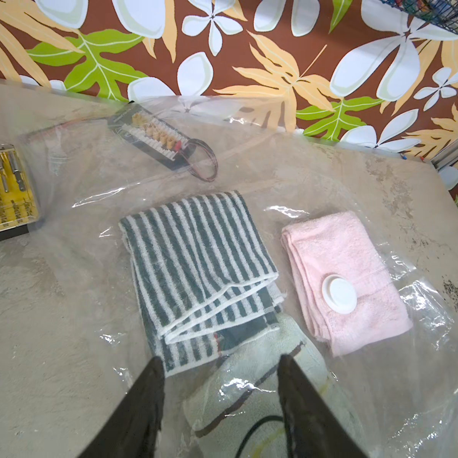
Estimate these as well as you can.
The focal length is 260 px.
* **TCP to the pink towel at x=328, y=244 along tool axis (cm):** 29.6
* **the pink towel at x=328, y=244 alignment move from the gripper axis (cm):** right by 16.7, then down by 12.6
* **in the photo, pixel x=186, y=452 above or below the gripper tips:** below
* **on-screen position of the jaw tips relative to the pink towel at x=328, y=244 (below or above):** below
